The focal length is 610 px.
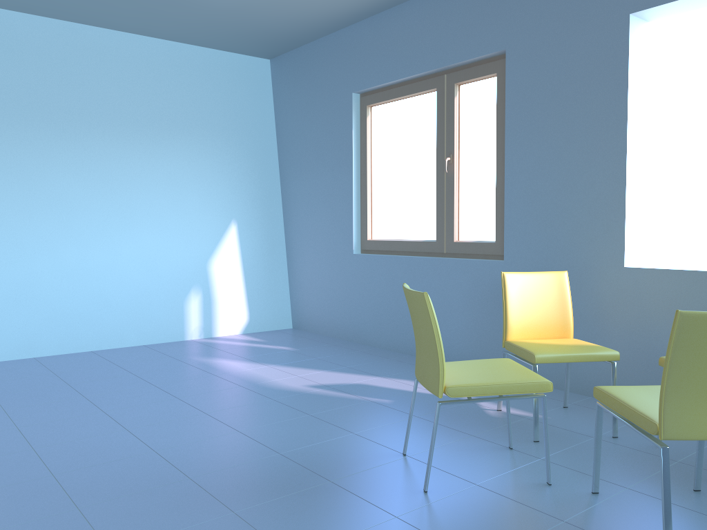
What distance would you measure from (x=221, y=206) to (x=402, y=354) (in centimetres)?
208

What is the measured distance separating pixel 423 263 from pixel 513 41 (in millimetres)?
1529

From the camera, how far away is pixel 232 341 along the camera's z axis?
5006 millimetres

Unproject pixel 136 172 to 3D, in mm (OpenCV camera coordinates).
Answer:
(-1728, -739, 4873)

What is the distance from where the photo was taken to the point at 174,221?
503 cm

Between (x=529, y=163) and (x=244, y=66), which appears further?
(x=244, y=66)

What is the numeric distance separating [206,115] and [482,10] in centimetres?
259

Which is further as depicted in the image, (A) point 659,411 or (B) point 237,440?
(B) point 237,440

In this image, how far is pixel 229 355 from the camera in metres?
4.46

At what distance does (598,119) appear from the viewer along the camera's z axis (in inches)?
126

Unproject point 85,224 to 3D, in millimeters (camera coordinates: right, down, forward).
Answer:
(-2011, -304, 4602)

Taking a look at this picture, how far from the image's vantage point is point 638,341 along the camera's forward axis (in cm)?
309

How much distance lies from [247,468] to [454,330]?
205cm

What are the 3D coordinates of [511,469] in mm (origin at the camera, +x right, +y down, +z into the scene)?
(599, 778, 2326)

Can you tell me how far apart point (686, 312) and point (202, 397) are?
2496 millimetres

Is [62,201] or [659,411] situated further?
[62,201]

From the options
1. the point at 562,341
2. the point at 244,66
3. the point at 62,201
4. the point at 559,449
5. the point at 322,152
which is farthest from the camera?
the point at 244,66

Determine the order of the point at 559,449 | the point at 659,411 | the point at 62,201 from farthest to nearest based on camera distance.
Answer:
1. the point at 62,201
2. the point at 559,449
3. the point at 659,411

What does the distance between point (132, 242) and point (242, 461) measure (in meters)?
2.87

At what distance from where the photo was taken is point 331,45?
4.99 m

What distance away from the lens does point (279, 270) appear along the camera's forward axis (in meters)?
5.60

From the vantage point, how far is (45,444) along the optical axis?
2.63 meters

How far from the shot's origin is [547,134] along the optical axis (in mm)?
3449
